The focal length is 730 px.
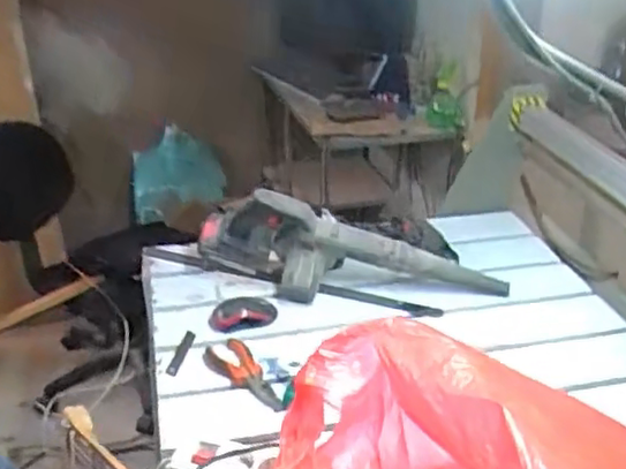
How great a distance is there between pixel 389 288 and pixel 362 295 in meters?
0.050

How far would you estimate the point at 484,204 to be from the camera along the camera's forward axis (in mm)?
1571

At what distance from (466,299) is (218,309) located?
37.7 centimetres

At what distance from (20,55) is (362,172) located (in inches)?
38.64

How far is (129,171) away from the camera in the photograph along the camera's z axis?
220.5 cm

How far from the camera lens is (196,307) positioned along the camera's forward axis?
108.5 cm

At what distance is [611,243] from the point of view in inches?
50.85

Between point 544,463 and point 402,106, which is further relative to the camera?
point 402,106

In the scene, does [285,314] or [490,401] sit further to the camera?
[285,314]

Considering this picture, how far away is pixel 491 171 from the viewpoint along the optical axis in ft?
4.907

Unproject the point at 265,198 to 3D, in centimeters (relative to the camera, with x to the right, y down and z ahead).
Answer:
(-6.7, -5.1, 105.4)

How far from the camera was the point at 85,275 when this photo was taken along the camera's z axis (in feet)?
5.981

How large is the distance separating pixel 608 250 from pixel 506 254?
7.84 inches

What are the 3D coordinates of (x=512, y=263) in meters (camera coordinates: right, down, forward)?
(0.351, 0.051, 1.266)

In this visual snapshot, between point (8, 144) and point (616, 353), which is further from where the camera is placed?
point (8, 144)

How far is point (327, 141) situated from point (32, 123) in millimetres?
762

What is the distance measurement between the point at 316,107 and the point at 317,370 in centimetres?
126.0

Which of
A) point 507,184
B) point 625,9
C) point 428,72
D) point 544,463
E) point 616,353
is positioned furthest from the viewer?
point 625,9

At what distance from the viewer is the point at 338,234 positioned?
1093 millimetres

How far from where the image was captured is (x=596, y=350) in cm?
102.2

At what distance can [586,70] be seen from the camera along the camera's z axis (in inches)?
32.15

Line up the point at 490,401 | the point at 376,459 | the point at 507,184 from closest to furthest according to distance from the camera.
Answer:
the point at 490,401, the point at 376,459, the point at 507,184

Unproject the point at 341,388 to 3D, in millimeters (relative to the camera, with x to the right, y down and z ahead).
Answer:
(28, 147, 689)
